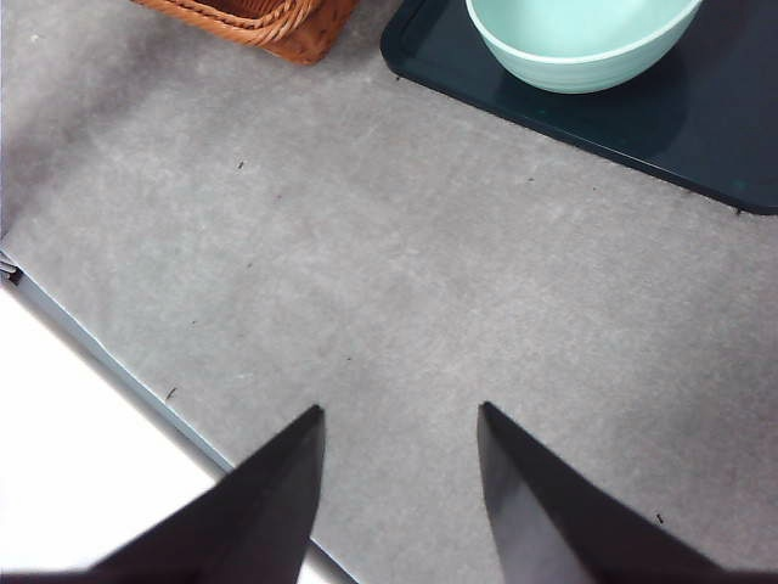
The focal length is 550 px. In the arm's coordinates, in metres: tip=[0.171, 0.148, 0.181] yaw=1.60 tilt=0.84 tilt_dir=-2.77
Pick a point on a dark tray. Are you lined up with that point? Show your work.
Dark tray: pixel (693, 122)
Where the gripper would land if it went straight down: (516, 477)
Error right in the picture ≈ 0.106 m
Error up in the picture ≈ 0.172 m
Picture right, in the arm's axes = (cos(yaw), sin(yaw)) = (cos(1.60), sin(1.60)) = (-0.029, 1.000)
Picture up, in the arm's axes = (-sin(yaw), cos(yaw)) = (-1.000, -0.029)
Move = error right × picture right + error up × picture up = 0.106 × (-0.029, 1.000) + 0.172 × (-1.000, -0.029) = (-0.175, 0.101) m
Target = tip + move = (0.171, 0.148) + (-0.175, 0.101) = (-0.004, 0.249) m
Distance to move = √((-0.175)² + 0.101²) = 0.202 m
Lined up (within 0.02 m)? 0.202 ≥ 0.02, so no
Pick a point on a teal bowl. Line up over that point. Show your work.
Teal bowl: pixel (563, 45)
Where the gripper would land if it went straight down: (516, 477)
Error right in the picture ≈ 0.049 m
Error up in the picture ≈ 0.236 m
Picture right, in the arm's axes = (cos(yaw), sin(yaw)) = (cos(1.60), sin(1.60)) = (-0.029, 1.000)
Picture up, in the arm's axes = (-sin(yaw), cos(yaw)) = (-1.000, -0.029)
Move = error right × picture right + error up × picture up = 0.049 × (-0.029, 1.000) + 0.236 × (-1.000, -0.029) = (-0.237, 0.042) m
Target = tip + move = (0.171, 0.148) + (-0.237, 0.042) = (-0.066, 0.190) m
Distance to move = √((-0.237)² + 0.042²) = 0.241 m
Lined up before the move (within 0.02 m)? 0.241 ≥ 0.02, so no
